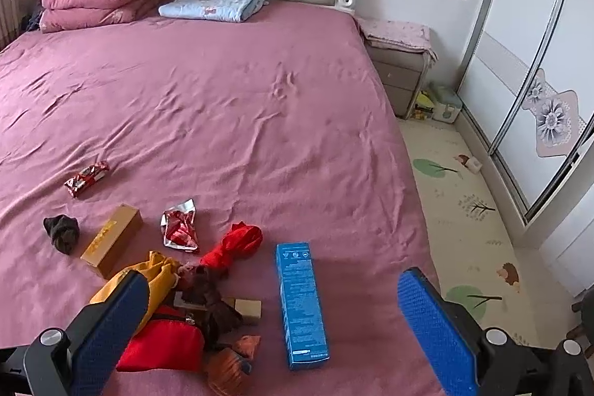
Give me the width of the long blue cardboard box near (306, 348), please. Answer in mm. 48 mm
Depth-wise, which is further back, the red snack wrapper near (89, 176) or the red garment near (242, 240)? The red snack wrapper
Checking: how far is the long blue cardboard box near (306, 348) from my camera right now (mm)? 333 mm
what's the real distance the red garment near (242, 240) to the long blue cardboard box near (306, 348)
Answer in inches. 7.2 in
